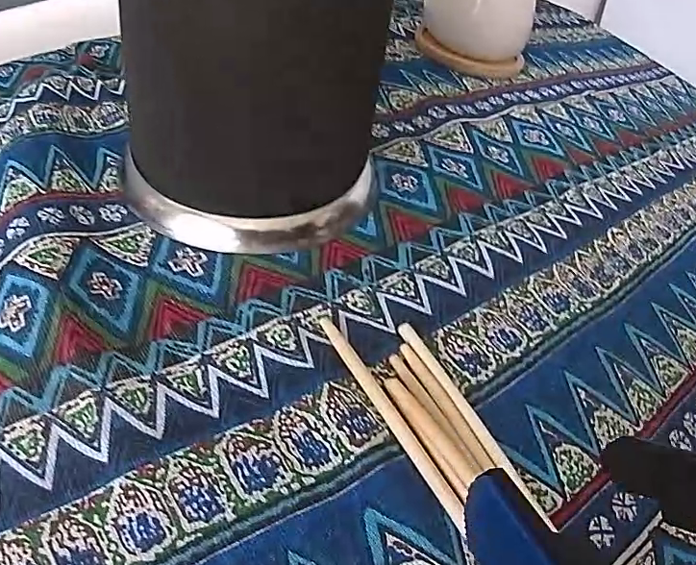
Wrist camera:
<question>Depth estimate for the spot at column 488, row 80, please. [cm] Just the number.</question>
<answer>38.7</answer>
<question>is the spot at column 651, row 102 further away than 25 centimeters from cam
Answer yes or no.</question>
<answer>yes</answer>
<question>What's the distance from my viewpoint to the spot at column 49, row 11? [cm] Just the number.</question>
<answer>39.9</answer>
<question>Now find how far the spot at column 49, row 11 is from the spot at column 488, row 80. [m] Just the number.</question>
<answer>0.342</answer>
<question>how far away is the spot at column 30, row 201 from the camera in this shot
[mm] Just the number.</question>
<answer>216</answer>
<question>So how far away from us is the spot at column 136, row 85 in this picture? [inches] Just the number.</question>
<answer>8.1</answer>
